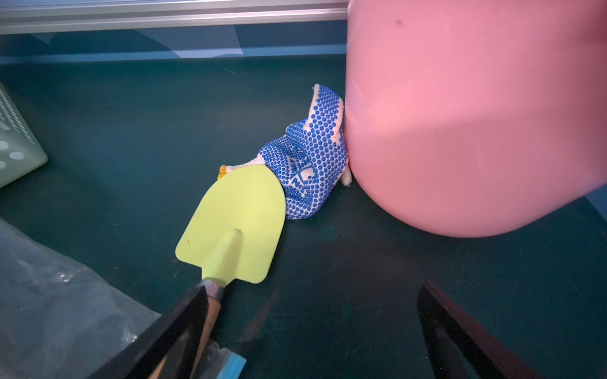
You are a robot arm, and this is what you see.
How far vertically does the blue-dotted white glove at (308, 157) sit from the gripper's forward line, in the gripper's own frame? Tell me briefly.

You need 2 cm up.

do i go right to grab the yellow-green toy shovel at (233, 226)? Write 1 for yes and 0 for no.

0

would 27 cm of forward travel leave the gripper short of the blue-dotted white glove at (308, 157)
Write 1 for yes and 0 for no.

0

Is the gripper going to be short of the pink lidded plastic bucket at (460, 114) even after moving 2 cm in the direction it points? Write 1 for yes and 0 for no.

1

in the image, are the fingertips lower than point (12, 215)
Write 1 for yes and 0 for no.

1.

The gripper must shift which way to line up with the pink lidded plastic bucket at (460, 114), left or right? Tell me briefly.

Should be right.

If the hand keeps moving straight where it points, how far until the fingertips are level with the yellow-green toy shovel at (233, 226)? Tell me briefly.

Roughly 8 cm.

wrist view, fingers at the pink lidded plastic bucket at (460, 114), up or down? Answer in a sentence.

Go up to aim at the pink lidded plastic bucket at (460, 114).

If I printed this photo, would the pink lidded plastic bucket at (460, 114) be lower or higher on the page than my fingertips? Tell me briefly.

The pink lidded plastic bucket at (460, 114) is higher in the photo.

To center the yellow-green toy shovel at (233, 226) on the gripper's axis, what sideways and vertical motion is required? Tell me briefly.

Shift 6 cm left and 2 cm down.

